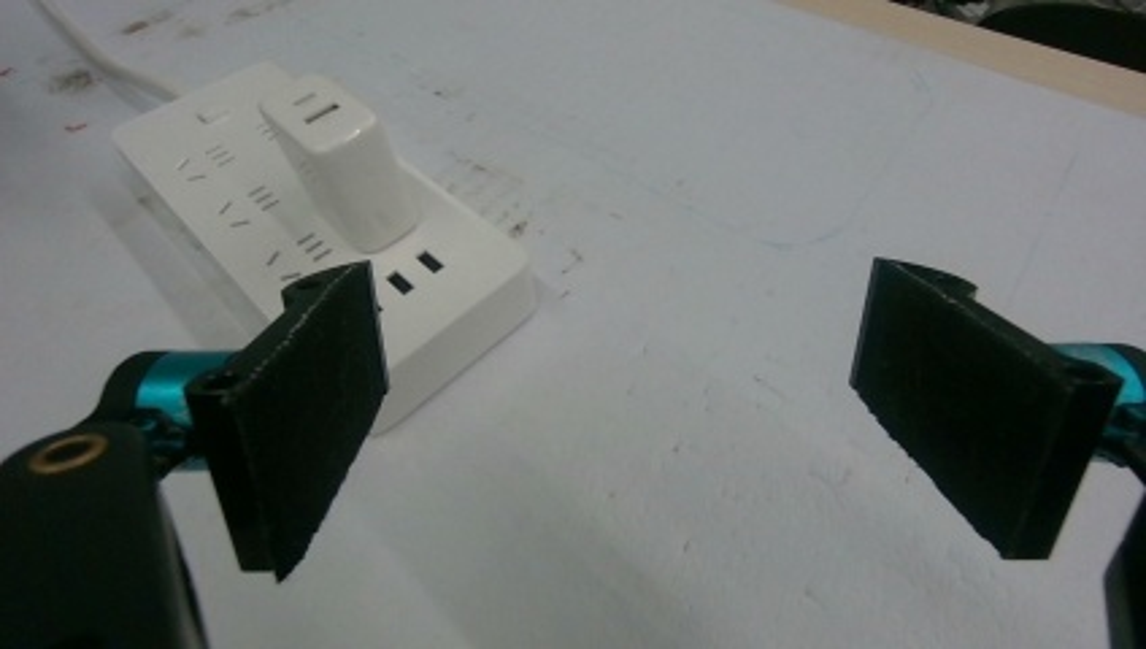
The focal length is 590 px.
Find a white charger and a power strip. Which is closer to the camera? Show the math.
White charger: at (328, 128), depth ~ 19.2 cm
Power strip: at (201, 150), depth ~ 26.9 cm
Compare the depths: 19.2 < 26.9
Answer: white charger
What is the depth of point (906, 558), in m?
0.182
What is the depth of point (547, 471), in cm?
20.3
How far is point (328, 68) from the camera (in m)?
0.361
